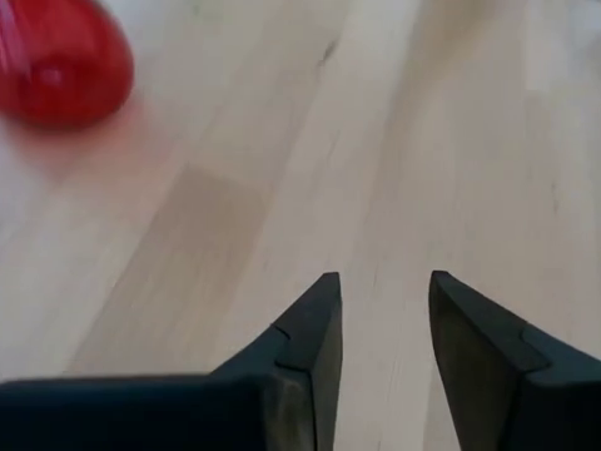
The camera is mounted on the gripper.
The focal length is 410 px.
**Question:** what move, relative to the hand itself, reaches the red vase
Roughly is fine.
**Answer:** Go 14 cm left, 7 cm up and 9 cm forward.

